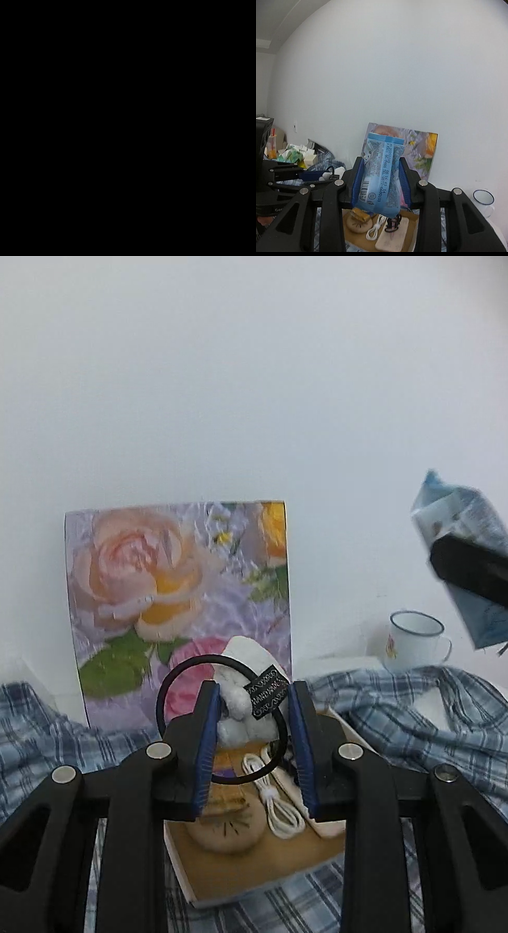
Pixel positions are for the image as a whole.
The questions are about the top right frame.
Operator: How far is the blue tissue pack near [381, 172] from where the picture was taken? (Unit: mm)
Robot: Roughly 86 millimetres from the viewpoint.
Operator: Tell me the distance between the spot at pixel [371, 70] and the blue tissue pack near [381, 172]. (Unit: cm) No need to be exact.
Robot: My estimate is 56 centimetres.
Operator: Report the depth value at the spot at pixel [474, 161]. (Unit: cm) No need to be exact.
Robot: The spot at pixel [474, 161] sits about 37 centimetres away.
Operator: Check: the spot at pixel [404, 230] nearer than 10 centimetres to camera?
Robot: no
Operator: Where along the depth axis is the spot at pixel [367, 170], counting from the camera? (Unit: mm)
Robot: Close to 90 millimetres.
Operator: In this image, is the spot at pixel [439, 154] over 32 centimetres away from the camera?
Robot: yes
